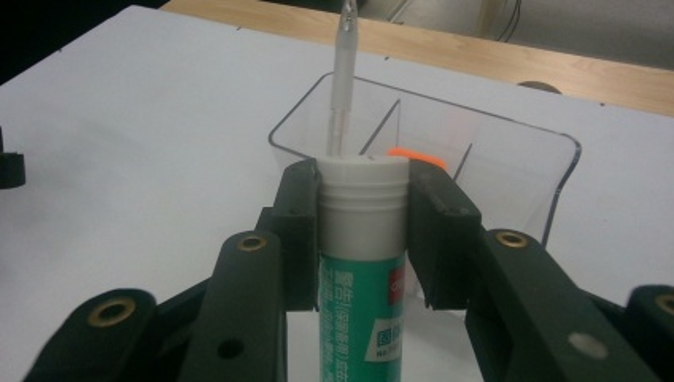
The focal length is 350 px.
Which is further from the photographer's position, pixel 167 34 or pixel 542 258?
pixel 167 34

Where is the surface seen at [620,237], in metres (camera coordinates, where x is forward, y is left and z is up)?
(0.227, -0.188, -0.031)

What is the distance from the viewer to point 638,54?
1443 millimetres

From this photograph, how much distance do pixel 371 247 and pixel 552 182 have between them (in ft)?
0.383

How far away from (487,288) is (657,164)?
0.285 metres

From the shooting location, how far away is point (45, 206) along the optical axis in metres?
0.288

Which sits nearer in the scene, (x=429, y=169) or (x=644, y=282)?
(x=429, y=169)

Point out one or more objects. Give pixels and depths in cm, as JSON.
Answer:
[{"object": "pen", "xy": [345, 72], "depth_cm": 17.7}, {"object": "green glue stick", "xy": [361, 319], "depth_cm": 9.6}]

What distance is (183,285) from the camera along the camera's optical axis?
9.20 inches

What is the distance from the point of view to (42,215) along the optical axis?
11.11 inches

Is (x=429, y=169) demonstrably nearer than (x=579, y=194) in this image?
Yes

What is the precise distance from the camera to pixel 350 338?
9.7 centimetres

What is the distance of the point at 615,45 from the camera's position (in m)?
1.498

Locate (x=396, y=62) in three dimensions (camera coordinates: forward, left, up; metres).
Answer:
(0.362, -0.063, 0.134)

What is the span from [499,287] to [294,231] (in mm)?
42

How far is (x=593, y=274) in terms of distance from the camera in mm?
215

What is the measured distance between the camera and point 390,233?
0.309 ft

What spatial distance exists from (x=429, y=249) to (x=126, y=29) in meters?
0.540
